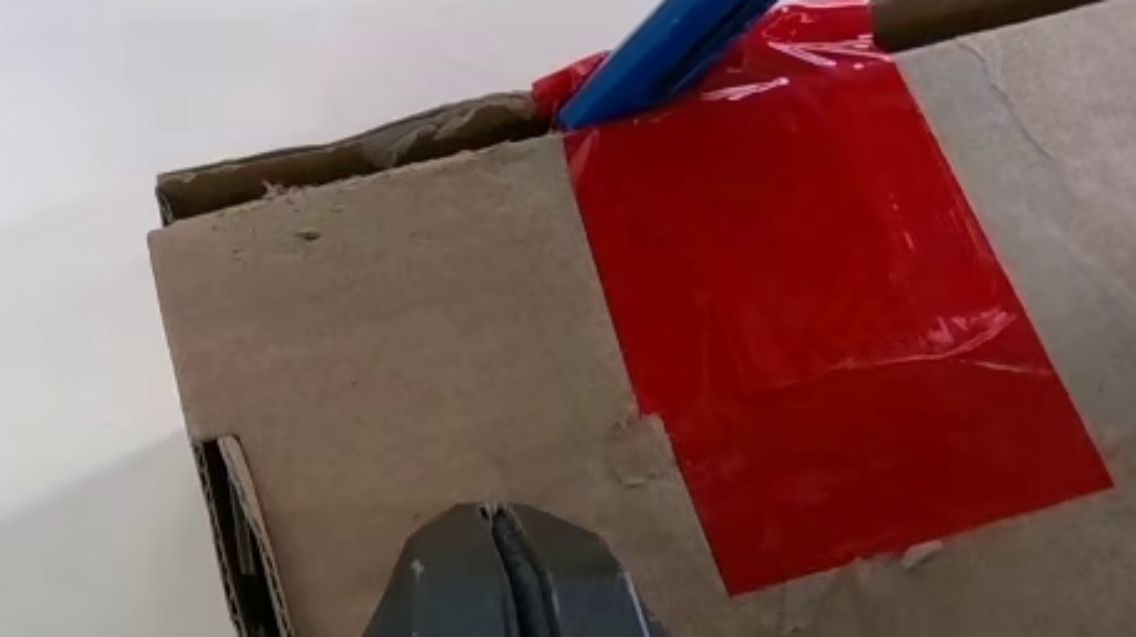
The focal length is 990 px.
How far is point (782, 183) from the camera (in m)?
0.114
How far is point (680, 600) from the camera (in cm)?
10.1
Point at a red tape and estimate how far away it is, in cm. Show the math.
Pixel: (807, 340)
Edges: (700, 95), (923, 540)
Apparent size = sqrt((923 - 700)^2 + (540 - 95)^2) = 498 px
Physical size ≈ 5.6 cm
Distance = focal length * physical size / apparent size = 990 * 5.6 / 498 = 11.1 cm
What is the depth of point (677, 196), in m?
0.114
